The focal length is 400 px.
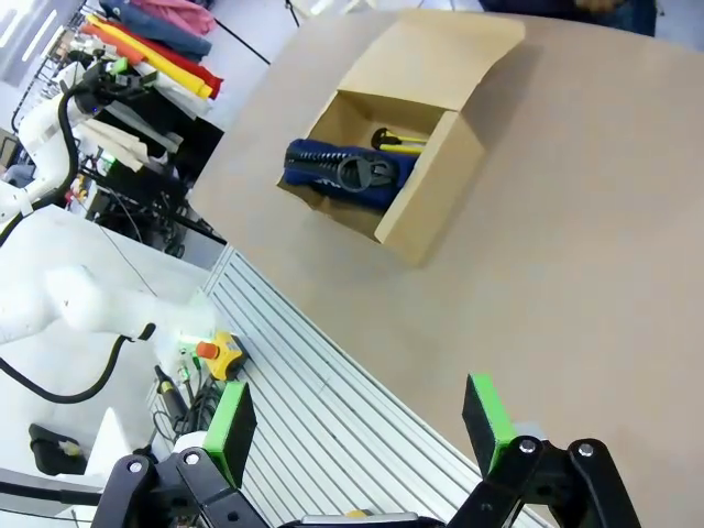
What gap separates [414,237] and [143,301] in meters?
0.634

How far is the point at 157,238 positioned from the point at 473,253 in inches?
131.71

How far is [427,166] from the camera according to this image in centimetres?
43.1

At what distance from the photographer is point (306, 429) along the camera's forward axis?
0.688m

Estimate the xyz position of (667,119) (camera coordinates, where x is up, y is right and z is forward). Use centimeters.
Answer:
(18.0, 36.9, 34.2)

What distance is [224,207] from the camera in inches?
32.69

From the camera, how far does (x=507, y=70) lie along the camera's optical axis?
50.3 centimetres

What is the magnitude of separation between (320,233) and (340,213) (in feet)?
0.217

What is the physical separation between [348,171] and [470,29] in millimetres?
300

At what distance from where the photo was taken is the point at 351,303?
0.545 m

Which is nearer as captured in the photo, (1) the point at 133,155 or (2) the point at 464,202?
(2) the point at 464,202

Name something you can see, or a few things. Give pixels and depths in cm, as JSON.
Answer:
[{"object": "yellow-and-black utility knife", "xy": [402, 139], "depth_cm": 57.8}]

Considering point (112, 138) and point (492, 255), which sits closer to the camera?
point (492, 255)

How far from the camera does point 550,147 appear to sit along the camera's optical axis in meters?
0.432

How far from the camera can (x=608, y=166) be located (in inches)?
14.95

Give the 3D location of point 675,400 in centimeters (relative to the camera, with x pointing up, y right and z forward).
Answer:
(-12.1, 30.2, 27.3)

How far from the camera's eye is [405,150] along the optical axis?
0.566m

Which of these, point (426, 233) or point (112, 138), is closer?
point (426, 233)
